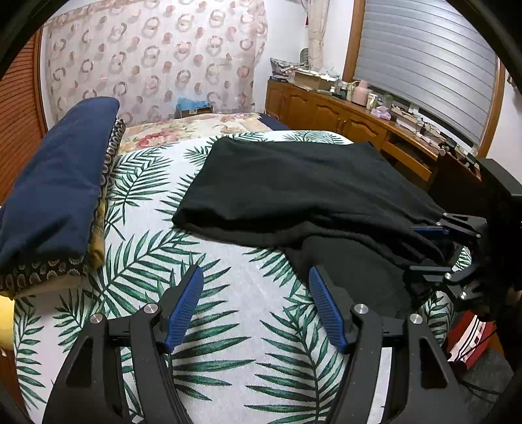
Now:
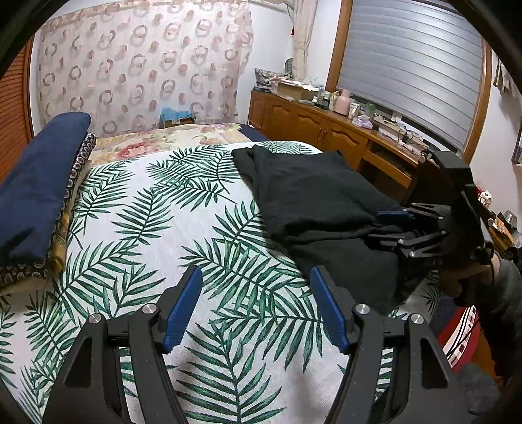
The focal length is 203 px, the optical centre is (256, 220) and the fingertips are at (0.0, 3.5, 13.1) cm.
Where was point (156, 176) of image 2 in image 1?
[197, 162]
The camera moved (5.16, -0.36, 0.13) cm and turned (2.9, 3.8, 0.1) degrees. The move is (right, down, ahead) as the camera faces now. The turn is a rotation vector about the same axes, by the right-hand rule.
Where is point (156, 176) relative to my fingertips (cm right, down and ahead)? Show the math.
In image 1: (197, 162)
Lens distortion: too large to triangulate
Estimated depth ≈ 30.0 cm
Right of the camera ≈ -16.4 cm
Down from the camera ≈ -7.2 cm
Offset = (right, down, depth) - fingertips = (-16.4, -7.2, 30.0) - (0.0, 3.5, 13.1) = (-16.4, -10.7, 16.9) cm
If I closed now, would that point be between the fingertips? no
